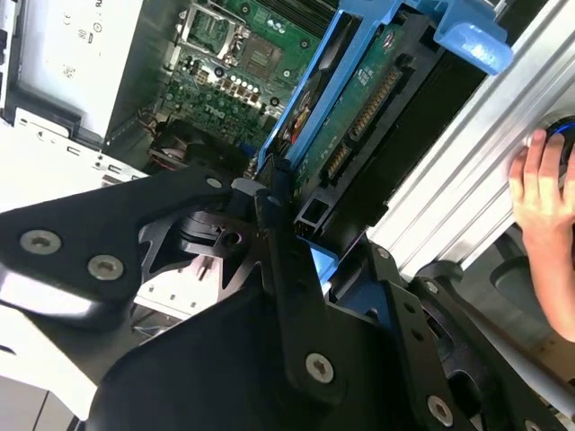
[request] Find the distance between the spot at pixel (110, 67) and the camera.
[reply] ~29.0 centimeters
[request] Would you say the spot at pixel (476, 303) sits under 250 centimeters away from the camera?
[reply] yes
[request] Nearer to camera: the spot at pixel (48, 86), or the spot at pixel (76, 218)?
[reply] the spot at pixel (76, 218)
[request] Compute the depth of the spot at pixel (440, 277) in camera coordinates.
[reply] ~59.5 centimeters
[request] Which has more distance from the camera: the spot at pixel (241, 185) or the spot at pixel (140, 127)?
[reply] the spot at pixel (140, 127)
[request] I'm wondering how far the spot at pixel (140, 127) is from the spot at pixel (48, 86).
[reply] ~10.2 centimeters
